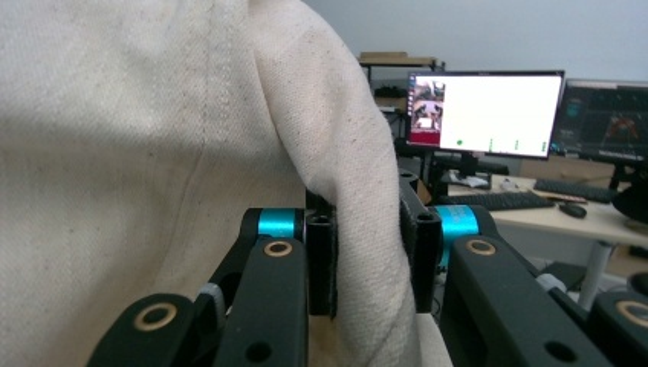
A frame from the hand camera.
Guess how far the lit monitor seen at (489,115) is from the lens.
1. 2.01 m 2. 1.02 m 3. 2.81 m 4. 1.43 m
4. 1.43 m
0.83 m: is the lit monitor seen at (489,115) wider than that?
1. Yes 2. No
2. No
